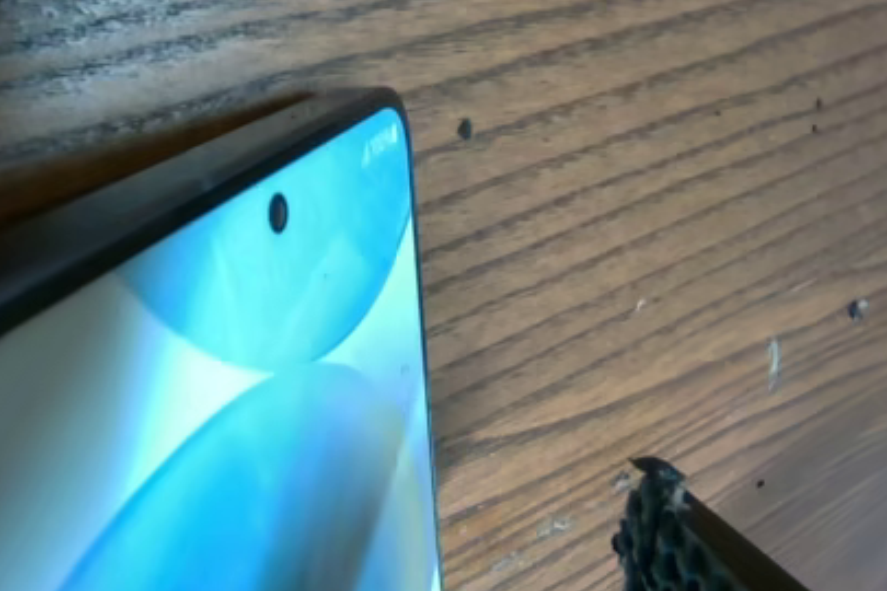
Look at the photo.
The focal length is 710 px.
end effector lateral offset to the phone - 2.2 centimeters to the left
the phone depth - 6.1 centimeters
